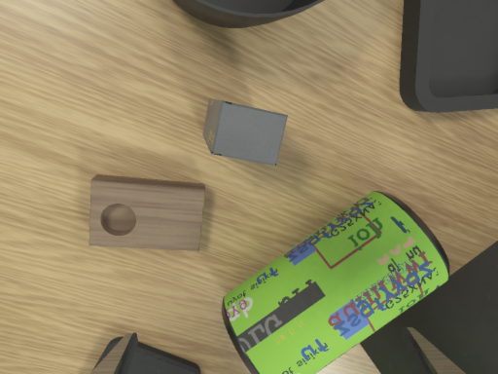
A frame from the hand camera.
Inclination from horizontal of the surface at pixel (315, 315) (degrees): 27
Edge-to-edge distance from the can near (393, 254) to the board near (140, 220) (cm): 3
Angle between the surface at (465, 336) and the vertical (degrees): 0
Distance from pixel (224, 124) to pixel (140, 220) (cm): 9
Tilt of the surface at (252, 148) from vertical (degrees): 90
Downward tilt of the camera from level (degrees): 72
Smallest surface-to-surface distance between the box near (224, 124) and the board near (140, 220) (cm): 3
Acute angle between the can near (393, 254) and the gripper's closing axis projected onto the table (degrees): 33
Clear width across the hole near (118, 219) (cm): 2
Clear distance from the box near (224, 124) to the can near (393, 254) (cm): 6
